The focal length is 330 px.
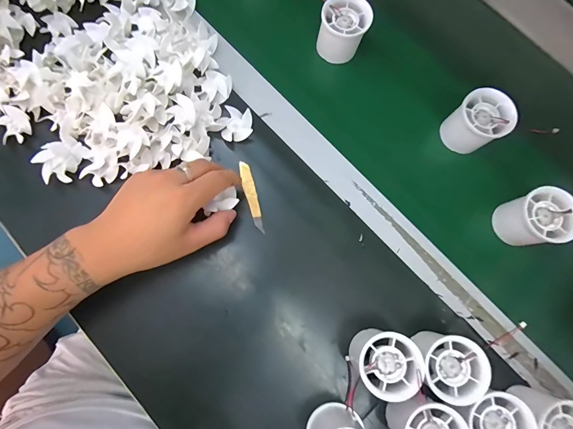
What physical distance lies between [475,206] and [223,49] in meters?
0.360

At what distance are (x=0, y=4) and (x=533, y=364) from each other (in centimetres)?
71.3

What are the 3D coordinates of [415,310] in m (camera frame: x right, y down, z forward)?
(0.135, 0.102, 0.367)

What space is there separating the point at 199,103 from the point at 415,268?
29.7 cm

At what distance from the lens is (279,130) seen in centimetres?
39.4

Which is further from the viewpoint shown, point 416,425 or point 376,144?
point 376,144

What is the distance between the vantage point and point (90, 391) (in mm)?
394

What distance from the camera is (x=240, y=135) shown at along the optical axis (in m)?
0.384

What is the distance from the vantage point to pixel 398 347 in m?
0.314

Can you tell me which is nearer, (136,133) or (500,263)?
(136,133)

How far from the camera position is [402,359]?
0.313 metres

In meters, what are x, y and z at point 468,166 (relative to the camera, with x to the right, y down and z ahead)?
(0.221, -0.060, 0.427)

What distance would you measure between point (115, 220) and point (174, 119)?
0.141 meters

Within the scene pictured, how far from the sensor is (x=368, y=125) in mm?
440

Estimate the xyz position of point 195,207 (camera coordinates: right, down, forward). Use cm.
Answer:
(-8.3, -0.7, 29.5)

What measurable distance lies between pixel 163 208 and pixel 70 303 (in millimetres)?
118

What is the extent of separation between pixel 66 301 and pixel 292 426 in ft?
0.804

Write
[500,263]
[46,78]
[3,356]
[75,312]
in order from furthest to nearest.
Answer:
[500,263] → [46,78] → [75,312] → [3,356]

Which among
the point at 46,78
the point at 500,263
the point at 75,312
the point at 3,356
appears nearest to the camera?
the point at 3,356

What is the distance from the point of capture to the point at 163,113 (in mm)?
356

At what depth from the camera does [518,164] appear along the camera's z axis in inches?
16.20

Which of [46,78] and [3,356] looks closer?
[3,356]

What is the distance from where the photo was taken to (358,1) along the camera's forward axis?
38.1cm
